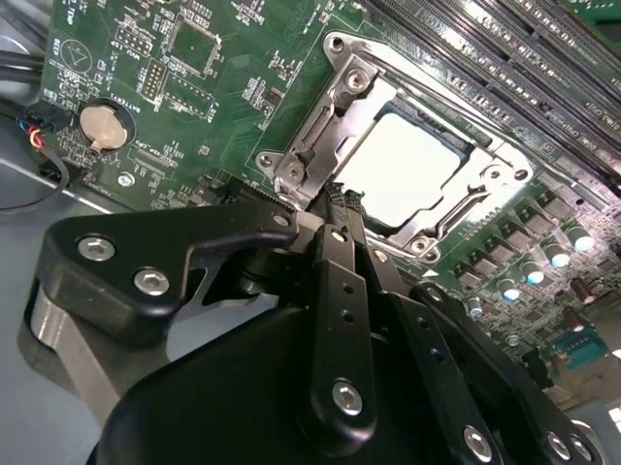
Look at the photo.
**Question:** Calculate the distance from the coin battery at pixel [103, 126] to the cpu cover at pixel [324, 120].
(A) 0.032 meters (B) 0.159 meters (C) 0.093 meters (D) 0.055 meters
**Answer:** (C) 0.093 meters

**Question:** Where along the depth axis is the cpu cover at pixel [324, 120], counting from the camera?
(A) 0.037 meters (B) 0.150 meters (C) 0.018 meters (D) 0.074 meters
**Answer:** (B) 0.150 meters

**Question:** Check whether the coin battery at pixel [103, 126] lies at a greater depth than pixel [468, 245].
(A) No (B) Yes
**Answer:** (A) No

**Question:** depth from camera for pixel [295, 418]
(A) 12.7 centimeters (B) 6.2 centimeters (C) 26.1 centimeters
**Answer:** (B) 6.2 centimeters

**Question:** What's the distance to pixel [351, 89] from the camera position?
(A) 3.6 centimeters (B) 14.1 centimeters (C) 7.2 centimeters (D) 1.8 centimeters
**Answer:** (B) 14.1 centimeters

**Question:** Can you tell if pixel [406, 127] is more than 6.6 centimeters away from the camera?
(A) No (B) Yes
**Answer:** (B) Yes

